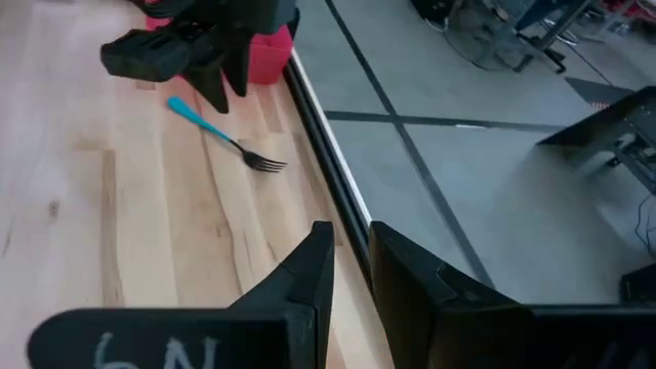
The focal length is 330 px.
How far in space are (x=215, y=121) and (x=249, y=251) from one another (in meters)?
0.18

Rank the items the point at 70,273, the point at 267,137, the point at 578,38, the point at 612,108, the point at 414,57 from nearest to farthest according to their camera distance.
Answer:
the point at 70,273
the point at 267,137
the point at 612,108
the point at 414,57
the point at 578,38

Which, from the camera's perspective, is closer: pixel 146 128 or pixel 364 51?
pixel 146 128

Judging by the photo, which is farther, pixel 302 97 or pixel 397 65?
pixel 397 65

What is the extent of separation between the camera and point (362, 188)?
5.238ft

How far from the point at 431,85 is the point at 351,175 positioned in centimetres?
226.5

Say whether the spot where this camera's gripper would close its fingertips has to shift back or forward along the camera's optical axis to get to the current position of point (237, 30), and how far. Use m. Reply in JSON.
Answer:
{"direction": "forward", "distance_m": 0.176}

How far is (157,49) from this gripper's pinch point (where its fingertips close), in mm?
199

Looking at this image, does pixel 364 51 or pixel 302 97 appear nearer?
pixel 302 97

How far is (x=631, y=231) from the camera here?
2146mm

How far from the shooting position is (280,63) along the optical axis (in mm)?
470

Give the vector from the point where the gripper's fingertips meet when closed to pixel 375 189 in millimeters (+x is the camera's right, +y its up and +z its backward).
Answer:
(230, -20, -1512)

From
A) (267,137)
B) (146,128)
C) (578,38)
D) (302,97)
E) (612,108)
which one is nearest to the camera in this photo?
(146,128)

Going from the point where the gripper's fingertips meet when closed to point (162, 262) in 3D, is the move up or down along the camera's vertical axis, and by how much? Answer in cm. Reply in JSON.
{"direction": "down", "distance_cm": 5.5}

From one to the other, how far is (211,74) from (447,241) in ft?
4.94

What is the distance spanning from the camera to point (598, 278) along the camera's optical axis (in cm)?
177.4

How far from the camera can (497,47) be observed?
2.96 meters

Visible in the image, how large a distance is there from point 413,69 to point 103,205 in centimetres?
252.2

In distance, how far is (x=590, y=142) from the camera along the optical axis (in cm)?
228.7

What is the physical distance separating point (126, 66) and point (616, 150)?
296.8 cm

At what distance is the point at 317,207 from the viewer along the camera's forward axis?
0.39 meters

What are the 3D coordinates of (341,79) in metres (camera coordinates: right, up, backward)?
(0.099, 0.644, -2.104)

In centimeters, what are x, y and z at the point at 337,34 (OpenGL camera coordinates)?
(8.6, 109.0, -246.1)

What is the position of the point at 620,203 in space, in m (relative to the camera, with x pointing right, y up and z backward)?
(2.059, -0.156, -2.298)

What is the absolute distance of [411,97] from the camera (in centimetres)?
225.2

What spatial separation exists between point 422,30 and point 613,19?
345.4 centimetres

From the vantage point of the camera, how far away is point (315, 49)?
7.286 ft
